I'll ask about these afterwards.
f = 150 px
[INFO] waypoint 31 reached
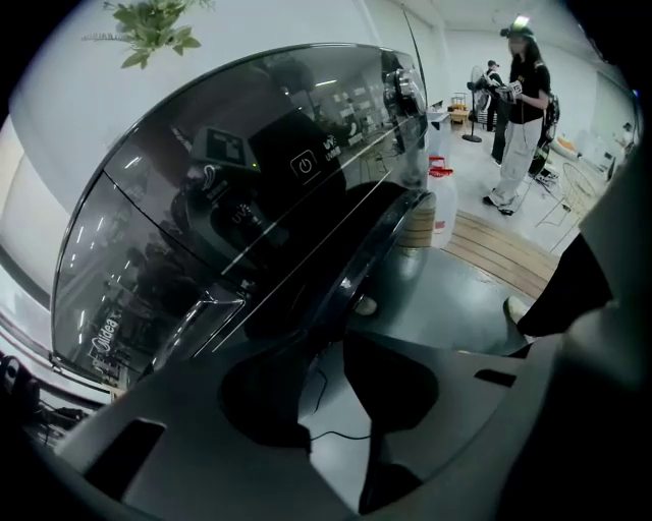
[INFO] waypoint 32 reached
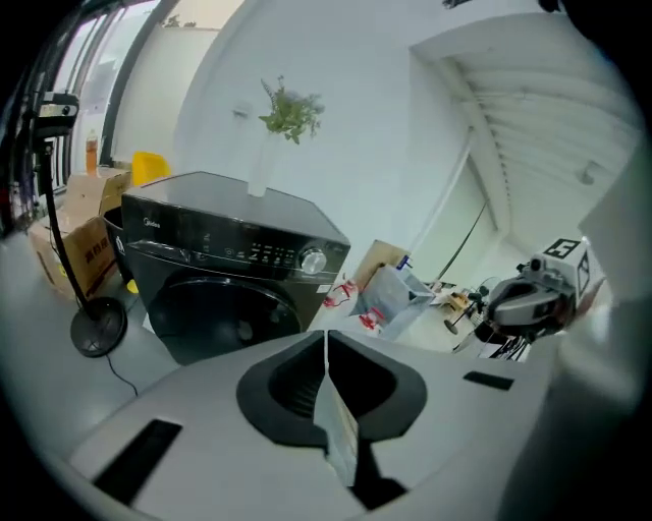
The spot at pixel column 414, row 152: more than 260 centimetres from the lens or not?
no

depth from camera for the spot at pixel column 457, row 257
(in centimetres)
roughly 266.4 centimetres

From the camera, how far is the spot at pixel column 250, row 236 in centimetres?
roughly 29.6 centimetres

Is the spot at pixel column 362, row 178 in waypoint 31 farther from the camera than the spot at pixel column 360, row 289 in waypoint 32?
no

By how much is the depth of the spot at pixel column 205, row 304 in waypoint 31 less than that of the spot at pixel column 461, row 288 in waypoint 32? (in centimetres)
361.6 centimetres

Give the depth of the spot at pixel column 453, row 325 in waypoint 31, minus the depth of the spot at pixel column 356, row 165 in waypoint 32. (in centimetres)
-43.0 centimetres

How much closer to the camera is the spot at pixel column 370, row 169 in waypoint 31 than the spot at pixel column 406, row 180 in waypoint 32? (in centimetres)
104.8 centimetres

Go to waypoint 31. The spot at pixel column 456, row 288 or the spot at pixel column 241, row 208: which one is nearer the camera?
the spot at pixel column 241, row 208

